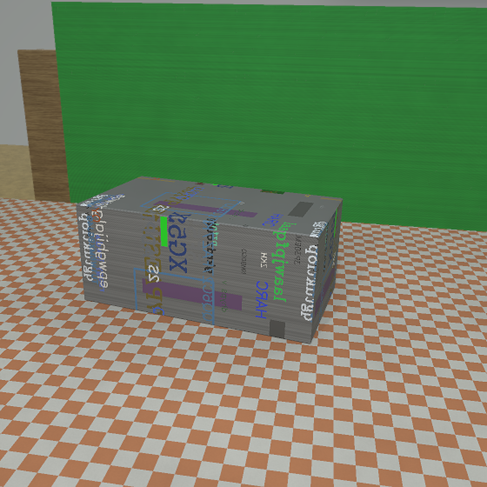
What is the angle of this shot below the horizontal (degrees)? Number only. 21
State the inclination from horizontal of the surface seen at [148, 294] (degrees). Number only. 90
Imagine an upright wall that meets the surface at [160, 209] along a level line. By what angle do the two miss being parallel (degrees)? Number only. 90
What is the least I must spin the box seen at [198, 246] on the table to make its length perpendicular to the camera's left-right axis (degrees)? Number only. 71
